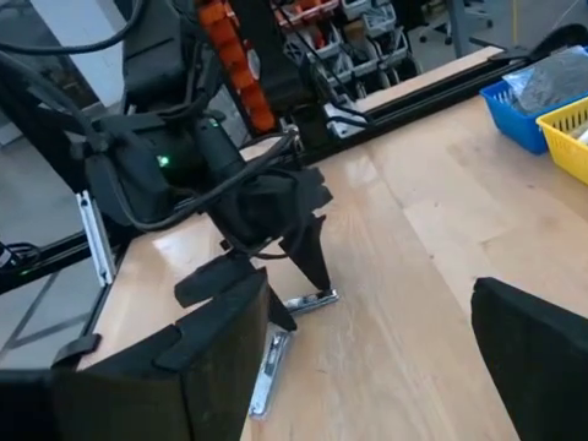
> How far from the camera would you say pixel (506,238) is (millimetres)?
354 mm.
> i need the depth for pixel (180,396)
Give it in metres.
0.06 m.
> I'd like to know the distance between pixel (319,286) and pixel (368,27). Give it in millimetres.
1938 mm.
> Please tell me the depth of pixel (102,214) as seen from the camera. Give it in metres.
0.64 m.
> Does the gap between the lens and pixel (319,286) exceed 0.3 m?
Yep.
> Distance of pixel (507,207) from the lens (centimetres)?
38 cm.
